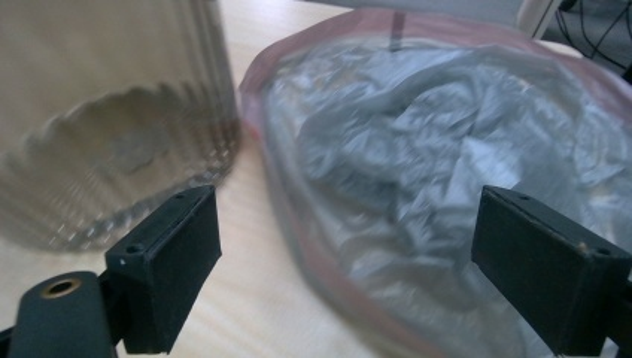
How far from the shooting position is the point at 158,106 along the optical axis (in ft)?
0.57

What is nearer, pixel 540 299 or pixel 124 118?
pixel 540 299

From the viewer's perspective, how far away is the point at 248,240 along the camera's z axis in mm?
192

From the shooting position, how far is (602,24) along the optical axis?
161.0 cm

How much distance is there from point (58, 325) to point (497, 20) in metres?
2.18

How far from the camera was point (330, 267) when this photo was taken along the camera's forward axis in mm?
177

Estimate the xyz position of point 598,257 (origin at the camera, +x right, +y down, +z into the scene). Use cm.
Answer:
(5.3, 1.5, 6.1)

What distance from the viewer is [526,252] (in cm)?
7.7

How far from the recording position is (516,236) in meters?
0.08

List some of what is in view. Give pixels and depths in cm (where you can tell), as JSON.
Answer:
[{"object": "bag", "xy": [438, 155]}, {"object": "wastebasket", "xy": [111, 111], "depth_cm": 15.8}]

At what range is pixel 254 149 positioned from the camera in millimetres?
238

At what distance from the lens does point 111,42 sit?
14.0cm

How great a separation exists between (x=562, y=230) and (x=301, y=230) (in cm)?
13.9

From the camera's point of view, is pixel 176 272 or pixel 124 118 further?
pixel 124 118

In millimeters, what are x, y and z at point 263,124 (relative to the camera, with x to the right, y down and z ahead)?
(-39, -40, 241)

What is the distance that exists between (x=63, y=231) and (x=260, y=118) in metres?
0.14

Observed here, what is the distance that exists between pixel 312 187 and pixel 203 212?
119 millimetres
